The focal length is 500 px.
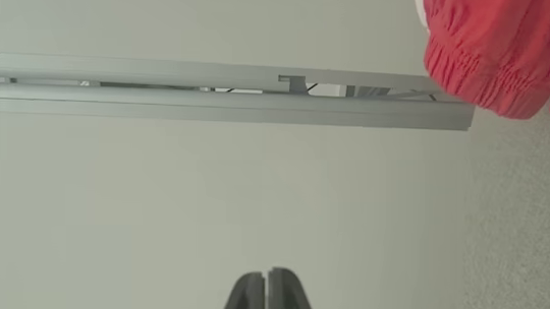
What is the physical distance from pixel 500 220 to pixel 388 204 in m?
0.445

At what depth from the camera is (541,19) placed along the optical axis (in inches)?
7.82

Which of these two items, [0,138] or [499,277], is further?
[0,138]

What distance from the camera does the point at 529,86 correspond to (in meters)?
0.208

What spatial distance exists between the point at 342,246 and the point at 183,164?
25.9 centimetres

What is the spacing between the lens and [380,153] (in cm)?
69.4

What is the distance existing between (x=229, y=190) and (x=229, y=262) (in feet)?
0.380

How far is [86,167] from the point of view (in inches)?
27.49

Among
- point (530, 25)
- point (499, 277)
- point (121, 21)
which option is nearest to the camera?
point (530, 25)

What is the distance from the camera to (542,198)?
23.3cm

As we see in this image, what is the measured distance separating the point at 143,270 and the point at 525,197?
0.612m

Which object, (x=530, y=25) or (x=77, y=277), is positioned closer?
(x=530, y=25)

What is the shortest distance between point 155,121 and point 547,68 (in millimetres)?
551

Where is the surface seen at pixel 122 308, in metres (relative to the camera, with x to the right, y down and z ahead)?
(-0.243, 0.244, 0.763)

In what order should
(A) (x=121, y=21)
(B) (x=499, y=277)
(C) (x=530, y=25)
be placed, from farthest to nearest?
(A) (x=121, y=21)
(B) (x=499, y=277)
(C) (x=530, y=25)

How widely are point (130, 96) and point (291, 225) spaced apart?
28.2 centimetres

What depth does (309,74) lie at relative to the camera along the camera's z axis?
0.668 metres

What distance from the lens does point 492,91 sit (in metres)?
0.215

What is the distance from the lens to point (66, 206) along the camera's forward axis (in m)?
0.713

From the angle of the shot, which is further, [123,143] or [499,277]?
[123,143]

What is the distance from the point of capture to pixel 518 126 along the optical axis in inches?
10.46

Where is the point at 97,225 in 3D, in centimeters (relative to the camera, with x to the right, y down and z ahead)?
(-26.1, 10.4, 72.3)

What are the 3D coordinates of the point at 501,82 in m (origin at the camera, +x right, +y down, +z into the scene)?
(0.091, -0.028, 0.211)
